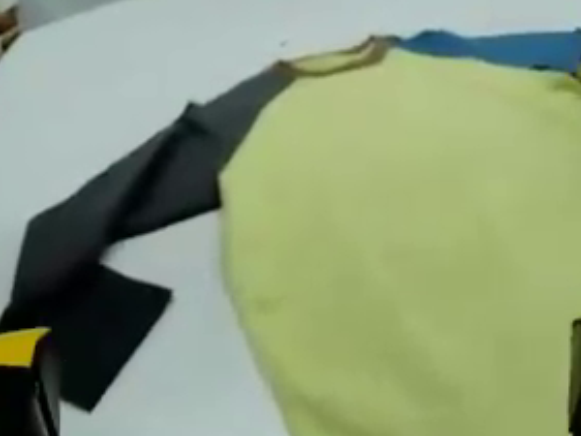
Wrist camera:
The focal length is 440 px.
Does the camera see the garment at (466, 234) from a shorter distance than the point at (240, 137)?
yep
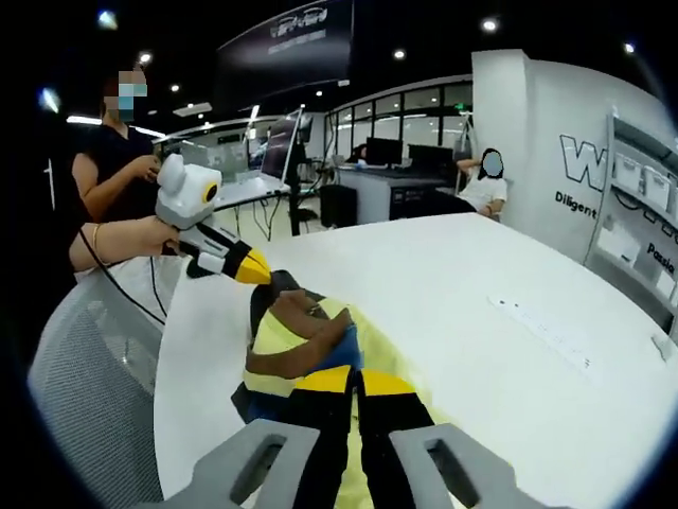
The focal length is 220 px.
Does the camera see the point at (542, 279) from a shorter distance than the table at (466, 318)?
nope
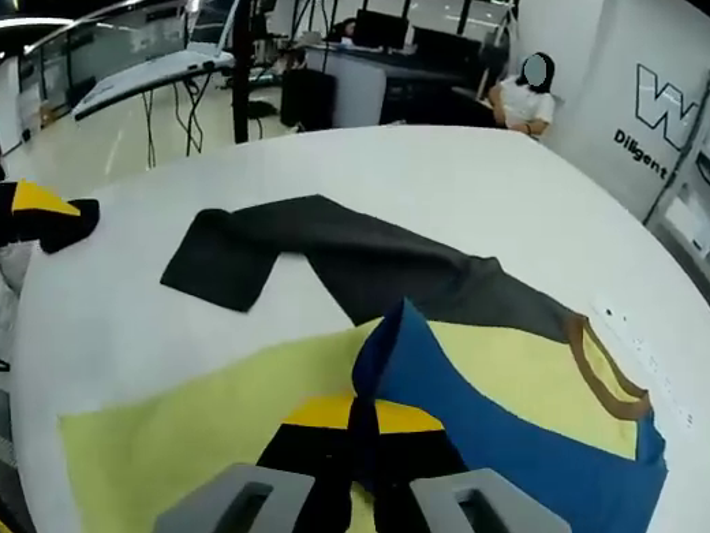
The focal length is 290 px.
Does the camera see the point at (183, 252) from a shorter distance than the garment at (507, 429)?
nope
